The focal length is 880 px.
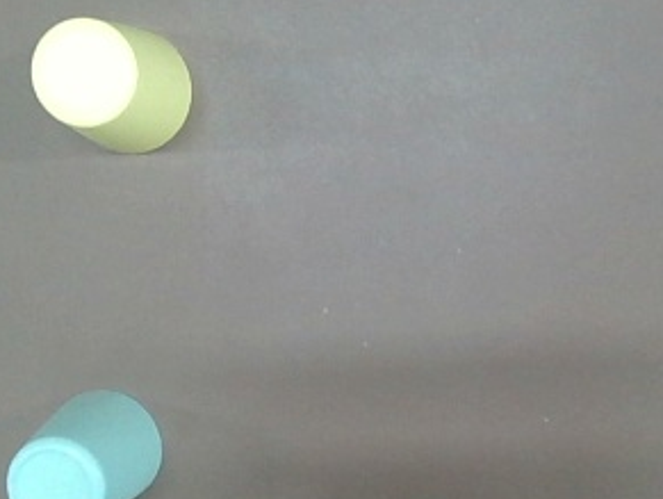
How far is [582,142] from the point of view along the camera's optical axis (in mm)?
533

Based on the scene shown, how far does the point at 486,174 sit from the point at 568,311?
0.099 meters

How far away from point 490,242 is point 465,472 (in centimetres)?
14.7

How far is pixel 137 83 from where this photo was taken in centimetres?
47.8

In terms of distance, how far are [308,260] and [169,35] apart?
162 millimetres

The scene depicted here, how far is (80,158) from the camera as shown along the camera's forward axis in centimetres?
56.2

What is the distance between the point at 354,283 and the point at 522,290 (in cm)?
10.4

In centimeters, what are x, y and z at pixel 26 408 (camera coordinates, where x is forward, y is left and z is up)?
(57.3, 19.6, -10.4)

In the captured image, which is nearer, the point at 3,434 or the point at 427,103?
the point at 427,103

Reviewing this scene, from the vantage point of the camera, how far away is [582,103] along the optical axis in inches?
20.95

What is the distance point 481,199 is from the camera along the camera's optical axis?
21.27 inches

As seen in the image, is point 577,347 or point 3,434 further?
point 3,434

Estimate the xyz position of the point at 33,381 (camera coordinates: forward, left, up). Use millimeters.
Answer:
(572, 191, -86)

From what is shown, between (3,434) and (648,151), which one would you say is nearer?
(648,151)

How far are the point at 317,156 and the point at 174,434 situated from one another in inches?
7.84

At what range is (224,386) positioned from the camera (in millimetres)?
561

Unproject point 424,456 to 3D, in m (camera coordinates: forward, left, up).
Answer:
(0.551, -0.060, -0.132)

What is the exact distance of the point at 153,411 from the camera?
1.856 feet

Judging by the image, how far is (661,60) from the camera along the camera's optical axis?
1.727 ft

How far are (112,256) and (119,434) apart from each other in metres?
0.113

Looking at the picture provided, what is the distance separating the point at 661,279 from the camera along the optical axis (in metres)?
0.532
